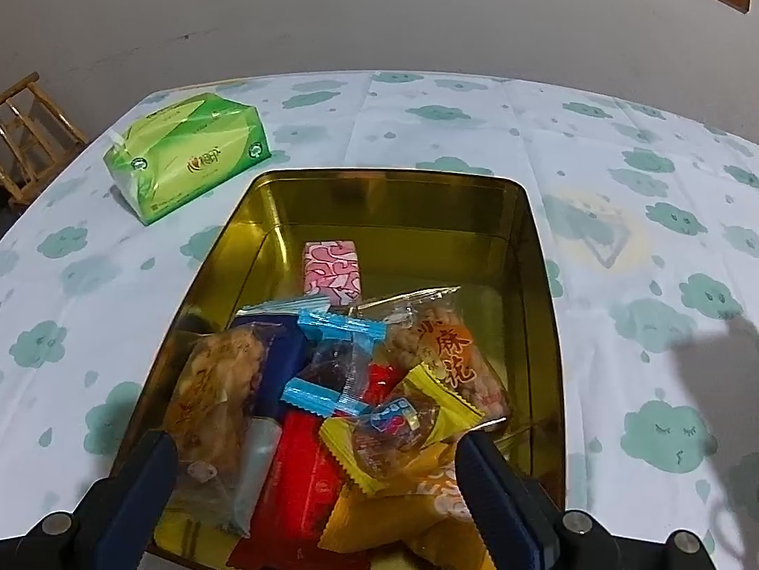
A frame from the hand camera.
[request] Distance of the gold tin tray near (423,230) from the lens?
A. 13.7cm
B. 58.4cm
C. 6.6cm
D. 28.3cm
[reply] D
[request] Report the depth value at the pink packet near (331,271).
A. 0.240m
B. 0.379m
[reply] A
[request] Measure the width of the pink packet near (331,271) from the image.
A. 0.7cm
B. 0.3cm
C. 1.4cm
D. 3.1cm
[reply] D
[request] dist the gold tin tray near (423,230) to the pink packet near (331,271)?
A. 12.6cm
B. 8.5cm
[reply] B
